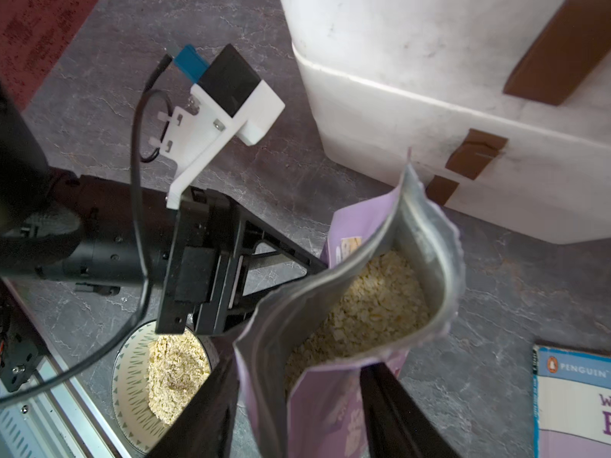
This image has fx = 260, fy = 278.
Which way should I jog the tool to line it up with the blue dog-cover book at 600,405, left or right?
right
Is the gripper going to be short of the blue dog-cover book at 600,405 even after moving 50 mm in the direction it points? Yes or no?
Yes
